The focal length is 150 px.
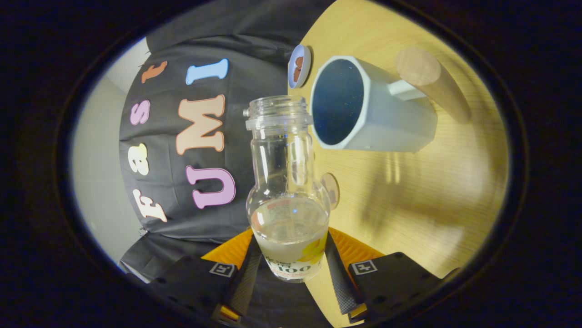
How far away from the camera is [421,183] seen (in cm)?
11.7

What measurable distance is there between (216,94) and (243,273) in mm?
892

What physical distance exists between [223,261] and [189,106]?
36.25 inches

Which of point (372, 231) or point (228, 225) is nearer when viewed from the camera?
point (372, 231)

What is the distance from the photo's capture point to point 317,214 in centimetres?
9.5

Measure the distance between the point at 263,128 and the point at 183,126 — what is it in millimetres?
884

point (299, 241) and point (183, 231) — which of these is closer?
point (299, 241)

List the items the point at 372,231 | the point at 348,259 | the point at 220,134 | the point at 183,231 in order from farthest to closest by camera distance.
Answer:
the point at 183,231, the point at 220,134, the point at 372,231, the point at 348,259

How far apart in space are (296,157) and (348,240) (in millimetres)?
91

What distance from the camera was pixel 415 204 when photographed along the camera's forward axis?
0.121 meters

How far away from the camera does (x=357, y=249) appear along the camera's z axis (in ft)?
0.302

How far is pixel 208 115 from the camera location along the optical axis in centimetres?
66.8

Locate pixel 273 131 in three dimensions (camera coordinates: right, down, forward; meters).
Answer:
(-0.012, -0.025, 0.083)

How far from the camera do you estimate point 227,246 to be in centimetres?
9.8

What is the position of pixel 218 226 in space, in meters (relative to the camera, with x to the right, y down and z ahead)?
(-0.530, 0.445, 0.863)

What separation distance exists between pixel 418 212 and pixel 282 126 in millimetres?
169

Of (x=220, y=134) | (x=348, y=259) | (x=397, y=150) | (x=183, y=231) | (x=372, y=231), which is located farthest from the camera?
(x=183, y=231)

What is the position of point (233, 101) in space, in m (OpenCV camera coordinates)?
(-0.330, -0.420, 0.676)

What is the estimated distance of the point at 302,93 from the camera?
17.99 inches

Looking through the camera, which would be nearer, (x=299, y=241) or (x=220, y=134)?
(x=299, y=241)

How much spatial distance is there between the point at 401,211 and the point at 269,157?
16.6 centimetres

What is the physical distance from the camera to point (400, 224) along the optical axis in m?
0.138

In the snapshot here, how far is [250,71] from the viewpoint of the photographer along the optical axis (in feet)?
2.064
